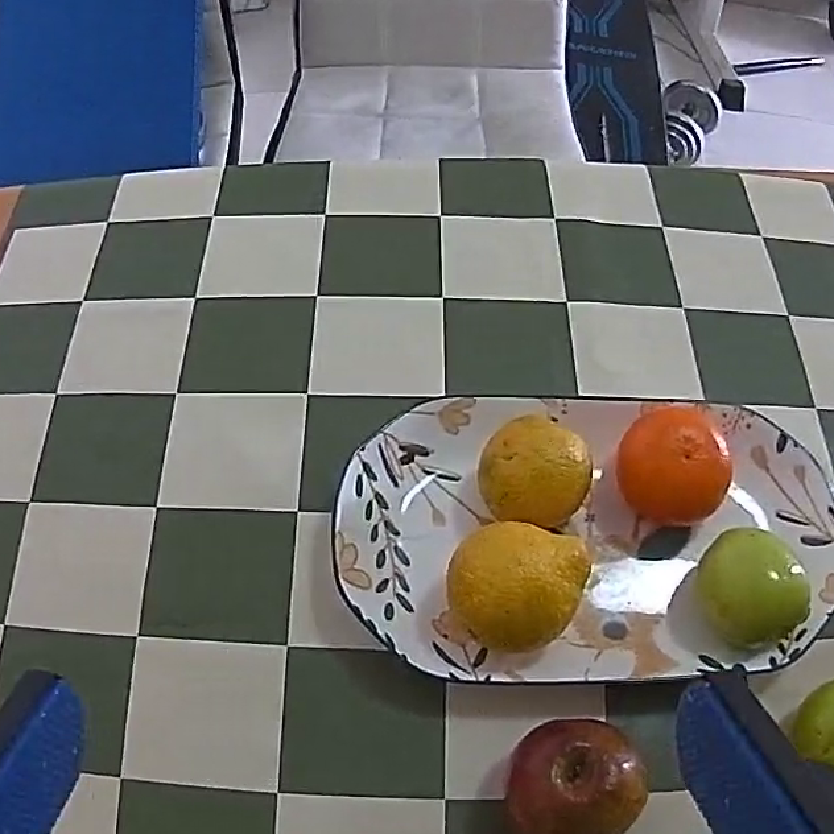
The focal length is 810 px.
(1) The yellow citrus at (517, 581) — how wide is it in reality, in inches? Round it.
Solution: About 2 in.
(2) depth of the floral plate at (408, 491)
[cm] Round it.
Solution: About 42 cm.
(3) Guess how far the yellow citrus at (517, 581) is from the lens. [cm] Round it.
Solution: About 34 cm.
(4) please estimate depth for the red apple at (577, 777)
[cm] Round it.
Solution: About 31 cm.
